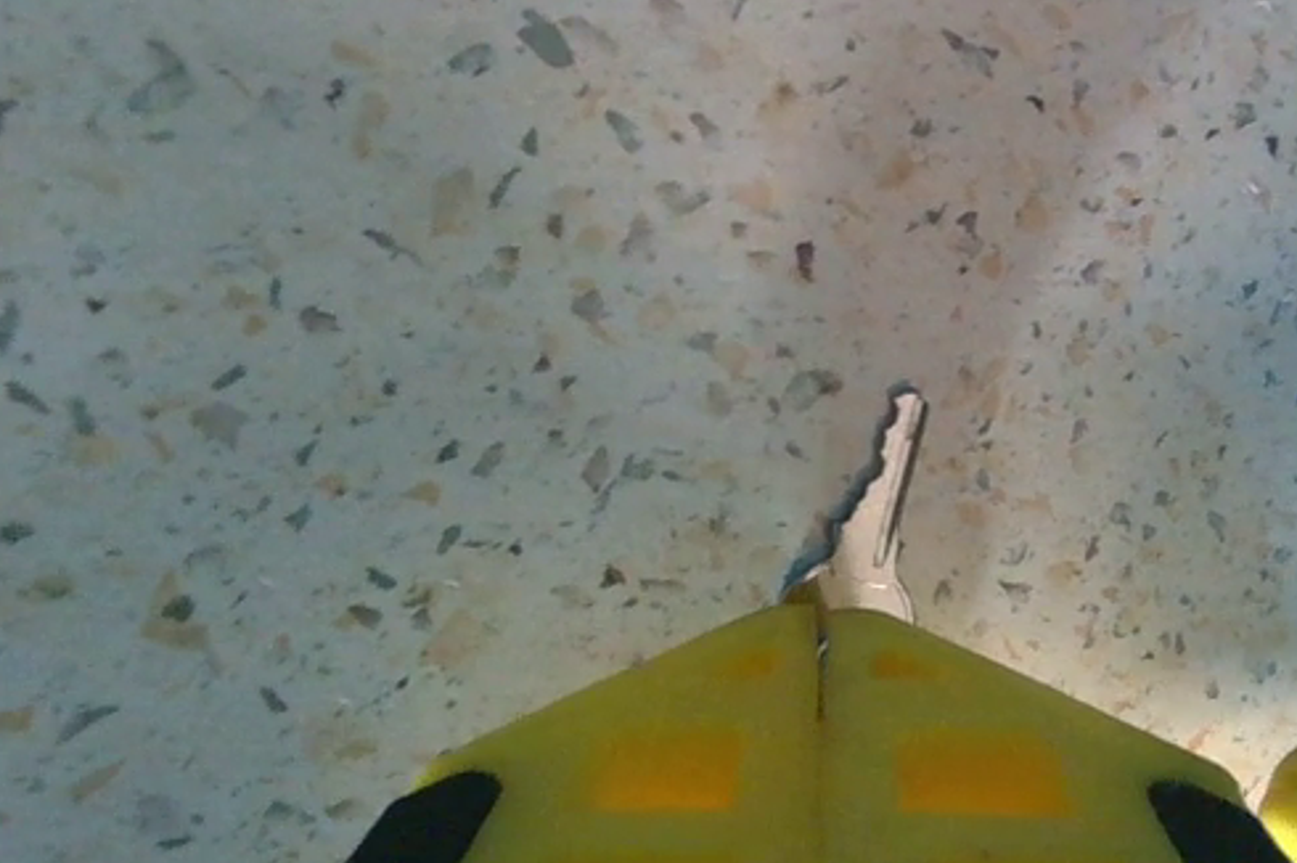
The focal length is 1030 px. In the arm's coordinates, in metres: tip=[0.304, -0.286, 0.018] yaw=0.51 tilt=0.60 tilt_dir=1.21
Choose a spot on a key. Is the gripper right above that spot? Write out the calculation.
Key: pixel (882, 496)
Going straight down, the gripper lands at: (792, 639)
Gap right in the picture ≈ 0.010 m
Gap up in the picture ≈ 0.013 m
Picture right, in the arm's axes = (cos(yaw), sin(yaw)) = (cos(0.51), sin(0.51)) = (0.873, 0.488)
Picture up, in the arm's axes = (-sin(yaw), cos(yaw)) = (-0.488, 0.873)
Move = gap right × picture right + gap up × picture up = 0.010 × (0.873, 0.488) + 0.013 × (-0.488, 0.873) = (0.002, 0.016) m
Target = tip + move = (0.304, -0.286) + (0.002, 0.016) = (0.306, -0.270) m
Length of the move = √(0.002² + 0.016²) = 0.016 m
Lined up (within 0.02 m)? 0.016 < 0.02, so yes
